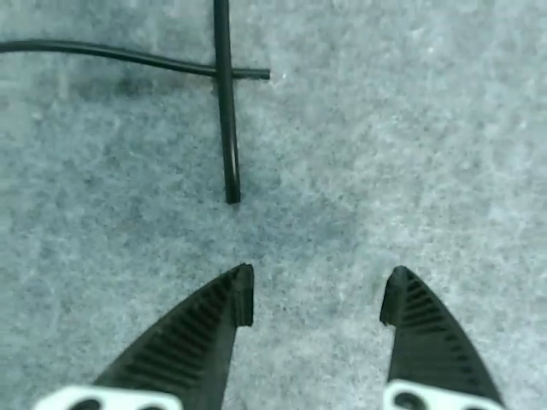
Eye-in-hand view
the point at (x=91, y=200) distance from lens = 14.8 centimeters
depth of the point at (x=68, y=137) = 14.7 centimeters
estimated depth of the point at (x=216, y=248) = 14.6 centimeters
